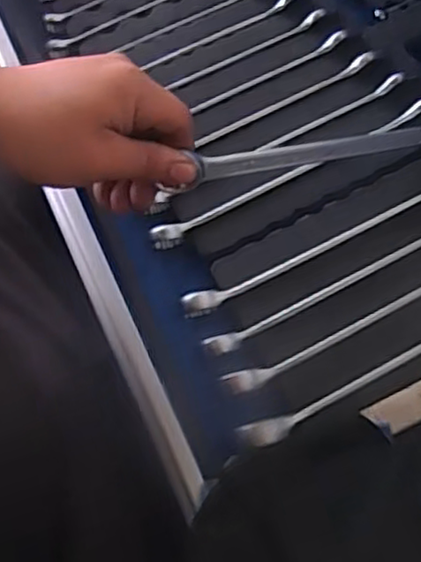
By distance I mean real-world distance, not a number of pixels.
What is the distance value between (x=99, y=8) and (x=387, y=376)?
13.99 inches

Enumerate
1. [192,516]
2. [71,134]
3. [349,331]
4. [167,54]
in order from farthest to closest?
[167,54]
[349,331]
[192,516]
[71,134]

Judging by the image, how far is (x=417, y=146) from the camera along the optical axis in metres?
0.472

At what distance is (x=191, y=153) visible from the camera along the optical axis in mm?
391

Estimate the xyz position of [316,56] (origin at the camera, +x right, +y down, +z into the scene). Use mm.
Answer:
(81, -173, 489)

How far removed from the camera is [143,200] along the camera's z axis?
1.371ft

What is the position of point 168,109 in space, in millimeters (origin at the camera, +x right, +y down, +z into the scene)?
(-24, -97, 367)

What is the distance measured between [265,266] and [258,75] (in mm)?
148

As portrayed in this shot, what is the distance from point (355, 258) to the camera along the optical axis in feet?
1.534

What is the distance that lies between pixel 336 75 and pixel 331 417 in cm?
24.5

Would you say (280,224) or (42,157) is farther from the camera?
(280,224)

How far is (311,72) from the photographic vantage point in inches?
19.26

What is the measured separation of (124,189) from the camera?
0.416 m

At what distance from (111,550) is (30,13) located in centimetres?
39.2

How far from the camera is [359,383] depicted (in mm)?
448

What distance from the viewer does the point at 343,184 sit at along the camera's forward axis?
0.478 meters

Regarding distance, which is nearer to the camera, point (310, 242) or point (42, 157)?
point (42, 157)

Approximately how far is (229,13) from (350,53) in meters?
0.102

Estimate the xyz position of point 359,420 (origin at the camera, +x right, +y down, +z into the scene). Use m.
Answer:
(0.096, 0.086, 0.440)

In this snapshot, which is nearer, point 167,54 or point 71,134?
point 71,134

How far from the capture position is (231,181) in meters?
0.478

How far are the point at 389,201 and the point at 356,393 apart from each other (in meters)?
0.135

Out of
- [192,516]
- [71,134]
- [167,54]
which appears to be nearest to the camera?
[71,134]
